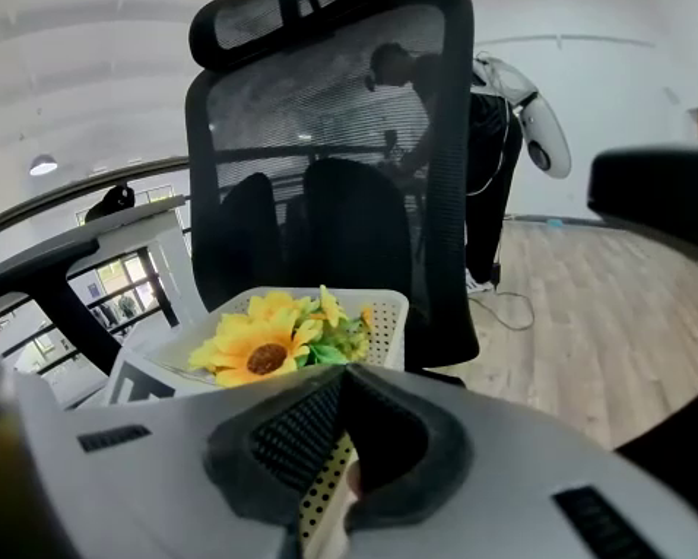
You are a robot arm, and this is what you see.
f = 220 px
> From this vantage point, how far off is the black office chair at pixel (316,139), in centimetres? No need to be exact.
25 centimetres, roughly.
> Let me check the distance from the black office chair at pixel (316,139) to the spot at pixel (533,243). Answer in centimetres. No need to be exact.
Close to 218 centimetres.
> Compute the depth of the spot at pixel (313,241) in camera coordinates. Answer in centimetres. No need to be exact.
Depth: 28 centimetres.
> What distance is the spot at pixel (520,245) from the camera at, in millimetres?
It's 1610 millimetres away.
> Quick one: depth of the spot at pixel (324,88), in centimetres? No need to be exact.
Approximately 22 centimetres.
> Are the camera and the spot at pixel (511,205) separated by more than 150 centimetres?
yep
